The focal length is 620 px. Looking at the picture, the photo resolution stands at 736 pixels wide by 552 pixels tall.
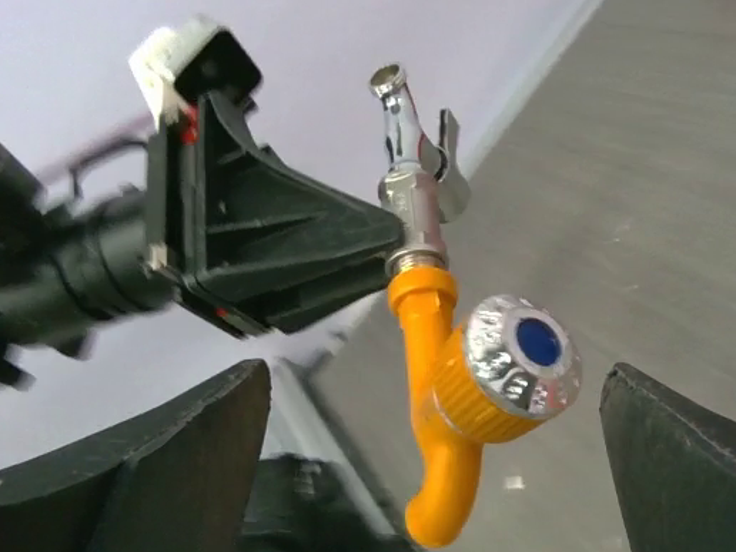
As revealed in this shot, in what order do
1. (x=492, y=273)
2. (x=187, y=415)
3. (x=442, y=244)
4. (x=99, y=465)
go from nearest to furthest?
(x=99, y=465)
(x=187, y=415)
(x=442, y=244)
(x=492, y=273)

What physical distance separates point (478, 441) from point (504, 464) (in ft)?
1.08

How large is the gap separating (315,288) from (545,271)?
34.3cm

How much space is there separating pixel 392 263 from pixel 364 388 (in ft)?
1.41

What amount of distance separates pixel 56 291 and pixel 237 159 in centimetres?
10.0

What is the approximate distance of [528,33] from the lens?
821 millimetres

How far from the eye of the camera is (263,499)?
0.52 metres

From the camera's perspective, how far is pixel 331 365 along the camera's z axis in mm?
726

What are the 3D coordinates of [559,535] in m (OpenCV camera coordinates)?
(0.140, 0.189, 0.428)

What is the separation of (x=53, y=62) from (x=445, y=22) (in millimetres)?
430

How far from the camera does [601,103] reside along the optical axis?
0.62m

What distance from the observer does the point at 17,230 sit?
289 mm

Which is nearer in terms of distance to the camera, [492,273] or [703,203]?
[703,203]

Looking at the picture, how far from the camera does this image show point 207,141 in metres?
0.29

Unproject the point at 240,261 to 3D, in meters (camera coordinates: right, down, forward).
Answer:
(-0.051, -0.006, 0.262)

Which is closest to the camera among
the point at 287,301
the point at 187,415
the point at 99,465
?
the point at 99,465

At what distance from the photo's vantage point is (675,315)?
1.466 ft

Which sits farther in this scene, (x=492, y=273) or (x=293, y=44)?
(x=293, y=44)

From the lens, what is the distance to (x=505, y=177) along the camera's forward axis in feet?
2.20

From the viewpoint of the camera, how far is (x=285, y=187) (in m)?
0.28

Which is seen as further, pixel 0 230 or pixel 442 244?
pixel 0 230

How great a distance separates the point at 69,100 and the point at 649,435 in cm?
65.7

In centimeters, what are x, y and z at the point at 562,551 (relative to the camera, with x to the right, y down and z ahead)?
(14.0, 19.8, 42.1)
